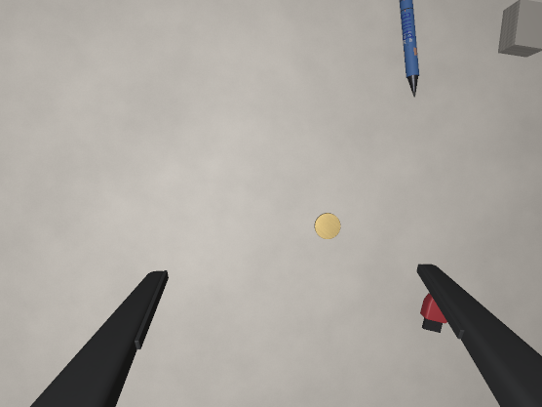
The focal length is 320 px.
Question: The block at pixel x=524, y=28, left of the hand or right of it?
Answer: Right

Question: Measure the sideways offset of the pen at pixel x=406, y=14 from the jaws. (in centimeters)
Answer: 9.7 centimeters right

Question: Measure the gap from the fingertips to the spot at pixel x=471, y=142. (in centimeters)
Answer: 20.3 centimeters

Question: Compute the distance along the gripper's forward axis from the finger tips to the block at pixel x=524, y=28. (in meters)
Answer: 0.152 meters

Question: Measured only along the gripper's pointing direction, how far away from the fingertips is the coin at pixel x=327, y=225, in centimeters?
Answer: 10.2 centimeters

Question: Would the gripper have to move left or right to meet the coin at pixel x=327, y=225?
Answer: Right

